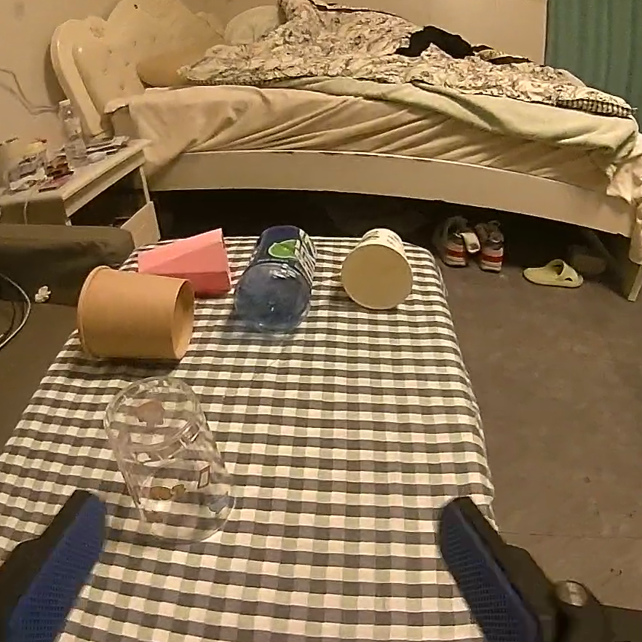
From the camera's view, would pushing the brown paper cup at pixel 126,313 on its right side make it slide toward the blue bottle at pixel 271,300?
no
Suppose a pointer is wrongly resting on the blue bottle at pixel 271,300 instead of the brown paper cup at pixel 126,313. To fix it, should it slide left or right in the picture?
left
